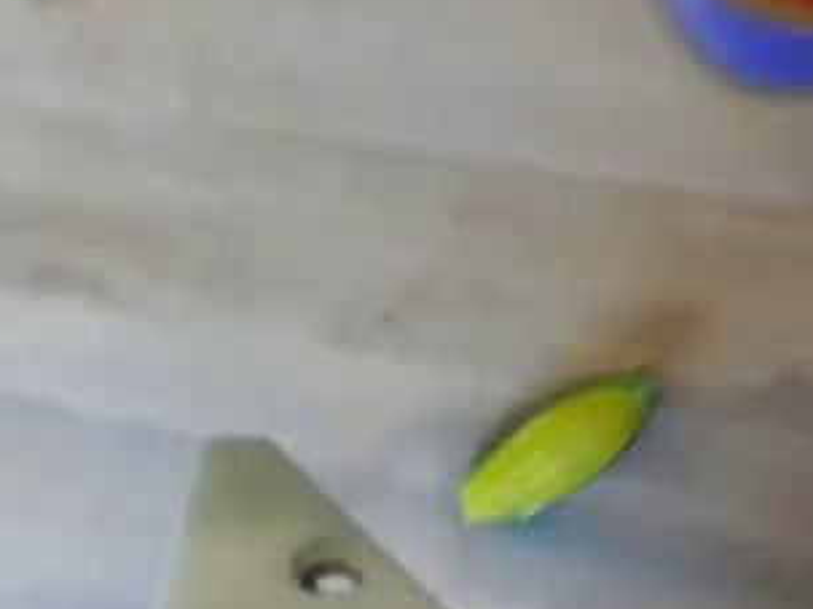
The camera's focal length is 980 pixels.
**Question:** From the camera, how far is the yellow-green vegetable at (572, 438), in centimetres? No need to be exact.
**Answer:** ~40 cm.

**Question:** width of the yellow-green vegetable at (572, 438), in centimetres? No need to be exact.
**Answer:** ~4 cm.

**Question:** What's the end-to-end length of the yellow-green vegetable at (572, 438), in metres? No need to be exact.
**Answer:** ~0.10 m.

